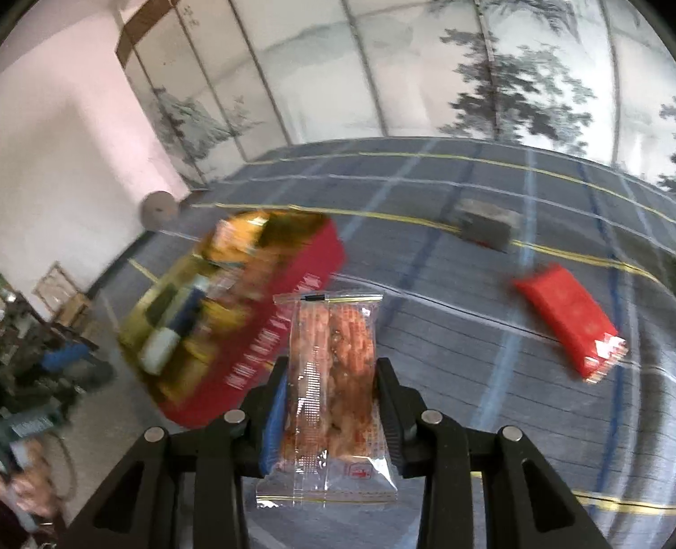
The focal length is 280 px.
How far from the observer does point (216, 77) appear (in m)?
1.146

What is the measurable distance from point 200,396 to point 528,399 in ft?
0.746

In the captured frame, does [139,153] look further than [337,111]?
Yes

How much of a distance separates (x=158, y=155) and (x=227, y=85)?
1.890 meters

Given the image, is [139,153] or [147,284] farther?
[139,153]

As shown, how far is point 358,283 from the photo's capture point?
258mm

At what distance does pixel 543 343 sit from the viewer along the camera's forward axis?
159mm

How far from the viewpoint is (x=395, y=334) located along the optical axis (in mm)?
206

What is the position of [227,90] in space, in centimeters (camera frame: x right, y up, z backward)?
(-60.8, 104.7, -119.8)

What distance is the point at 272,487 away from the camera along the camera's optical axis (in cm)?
8.6

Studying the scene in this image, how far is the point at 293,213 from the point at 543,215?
0.979ft

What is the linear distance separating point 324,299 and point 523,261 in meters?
0.207

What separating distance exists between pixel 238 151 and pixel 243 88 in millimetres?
488

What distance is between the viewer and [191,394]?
0.158 m

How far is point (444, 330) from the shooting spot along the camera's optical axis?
0.643ft

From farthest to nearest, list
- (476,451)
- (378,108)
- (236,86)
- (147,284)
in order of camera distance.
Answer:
(236,86), (378,108), (147,284), (476,451)

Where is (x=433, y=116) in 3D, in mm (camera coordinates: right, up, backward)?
(362, 603, -875)

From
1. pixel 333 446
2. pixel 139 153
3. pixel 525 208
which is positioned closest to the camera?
pixel 333 446

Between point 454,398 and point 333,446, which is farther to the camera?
point 454,398

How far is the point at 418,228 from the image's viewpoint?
297 millimetres

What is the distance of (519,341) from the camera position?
0.168m

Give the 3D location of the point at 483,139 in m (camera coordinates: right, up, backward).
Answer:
(0.527, 0.497, -0.806)

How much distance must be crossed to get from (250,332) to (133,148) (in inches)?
126.04
